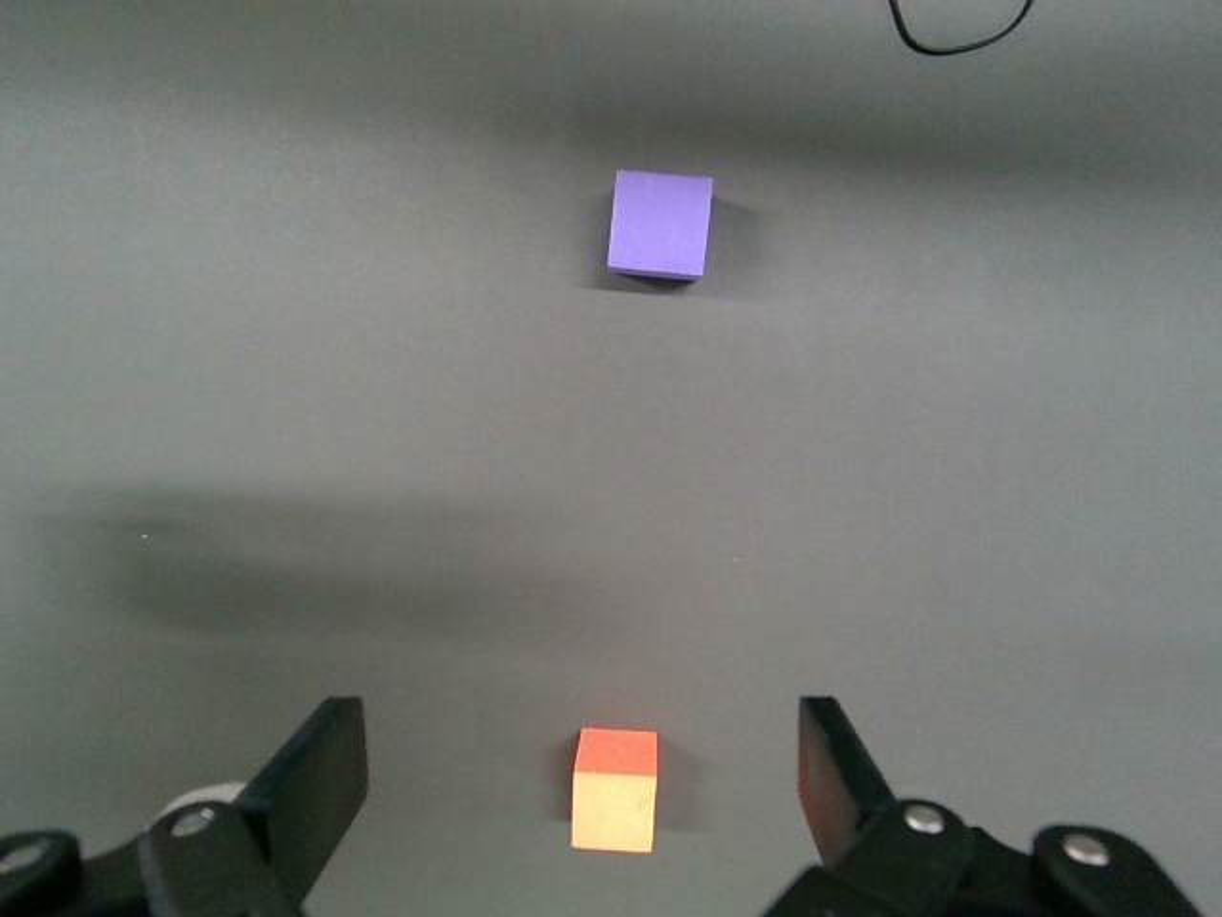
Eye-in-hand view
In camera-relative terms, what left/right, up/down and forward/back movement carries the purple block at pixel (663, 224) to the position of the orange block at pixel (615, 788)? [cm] left: 3.0cm; down: 38.4cm; forward: 6.8cm
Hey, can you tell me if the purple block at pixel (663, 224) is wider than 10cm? no
